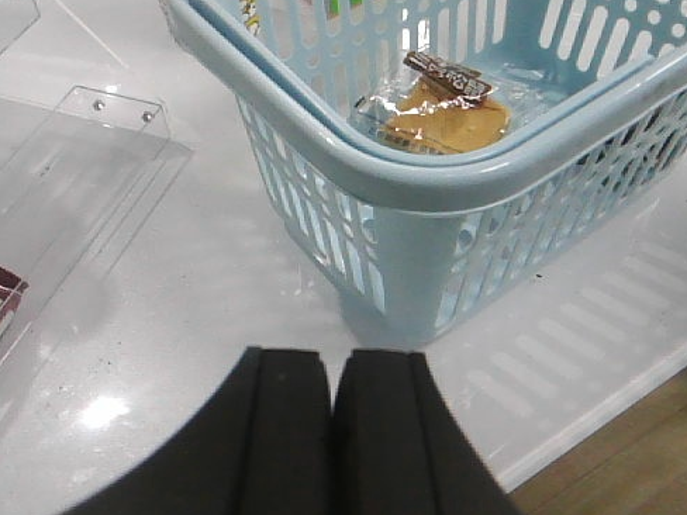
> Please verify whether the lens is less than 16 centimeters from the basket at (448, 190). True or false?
false
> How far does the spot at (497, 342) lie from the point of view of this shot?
42.2 centimeters
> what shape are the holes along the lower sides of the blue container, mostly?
long rounded slots
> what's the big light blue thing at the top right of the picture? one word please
basket
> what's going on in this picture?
a dark gripper is over a white surface in front of a light blue plastic basket with some packaged items in it, with a clear plastic object off to the left.
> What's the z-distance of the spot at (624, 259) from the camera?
45.4 centimeters
